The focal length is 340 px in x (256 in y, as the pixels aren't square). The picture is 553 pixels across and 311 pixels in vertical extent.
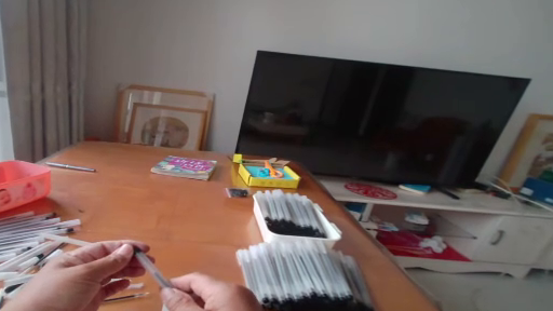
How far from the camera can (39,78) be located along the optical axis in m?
1.063

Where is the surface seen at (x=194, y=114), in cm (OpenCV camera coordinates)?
(-43.9, -29.0, 178.9)

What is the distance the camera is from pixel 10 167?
657 mm

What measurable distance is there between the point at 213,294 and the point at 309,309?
0.206m

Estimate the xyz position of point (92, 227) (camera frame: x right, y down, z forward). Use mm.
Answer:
(-328, 172, 556)

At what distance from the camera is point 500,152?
2342mm

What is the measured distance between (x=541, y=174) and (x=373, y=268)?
7.593 ft

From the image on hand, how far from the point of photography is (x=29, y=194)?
0.585 m

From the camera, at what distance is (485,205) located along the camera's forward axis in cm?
217.2

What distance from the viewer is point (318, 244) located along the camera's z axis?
0.559m

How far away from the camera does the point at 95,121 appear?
62.75 inches

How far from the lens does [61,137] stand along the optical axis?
4.081ft

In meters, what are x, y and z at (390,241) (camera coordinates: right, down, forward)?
(0.645, 0.672, 2.201)

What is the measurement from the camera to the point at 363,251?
0.668 m

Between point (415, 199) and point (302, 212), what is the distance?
1.445 m

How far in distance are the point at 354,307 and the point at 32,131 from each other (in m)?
1.226

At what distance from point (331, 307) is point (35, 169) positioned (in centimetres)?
66.6
